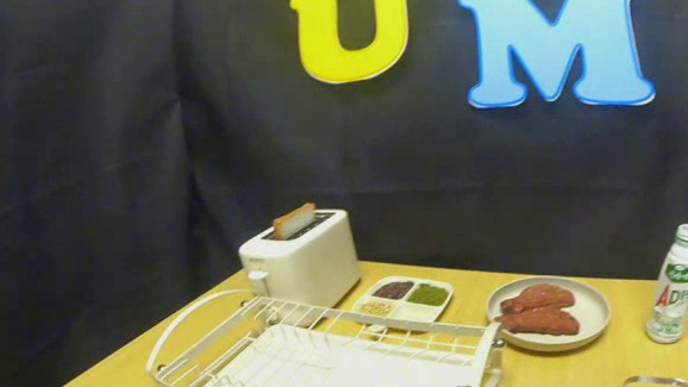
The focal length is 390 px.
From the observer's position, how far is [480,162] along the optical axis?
729mm

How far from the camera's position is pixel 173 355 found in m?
0.586

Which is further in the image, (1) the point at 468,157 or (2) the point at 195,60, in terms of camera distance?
(2) the point at 195,60

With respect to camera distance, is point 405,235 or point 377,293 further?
point 405,235

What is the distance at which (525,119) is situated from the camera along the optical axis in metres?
0.665

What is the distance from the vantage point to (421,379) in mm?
444

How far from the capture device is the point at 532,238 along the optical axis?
0.701 metres

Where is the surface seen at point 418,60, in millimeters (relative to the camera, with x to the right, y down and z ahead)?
(139, -318, 753)

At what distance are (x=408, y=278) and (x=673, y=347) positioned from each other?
0.514 metres

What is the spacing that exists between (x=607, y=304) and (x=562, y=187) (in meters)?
0.273

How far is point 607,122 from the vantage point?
57.8 centimetres

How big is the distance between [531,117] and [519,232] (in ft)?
0.869

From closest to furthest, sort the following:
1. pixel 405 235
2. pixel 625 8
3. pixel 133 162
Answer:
pixel 625 8
pixel 405 235
pixel 133 162

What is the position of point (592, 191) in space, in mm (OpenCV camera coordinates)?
(455, -17, 620)

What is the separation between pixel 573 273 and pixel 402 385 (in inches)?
18.16

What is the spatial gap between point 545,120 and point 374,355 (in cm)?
55.7

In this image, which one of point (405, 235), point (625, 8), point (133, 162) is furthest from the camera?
point (133, 162)

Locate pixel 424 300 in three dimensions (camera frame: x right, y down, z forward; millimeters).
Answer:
(137, 214, 645)

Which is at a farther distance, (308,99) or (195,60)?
(195,60)

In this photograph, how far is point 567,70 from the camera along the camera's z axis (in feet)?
1.968

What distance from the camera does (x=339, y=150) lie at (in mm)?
880

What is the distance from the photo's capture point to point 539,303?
0.561m

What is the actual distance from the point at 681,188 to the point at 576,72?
0.319m
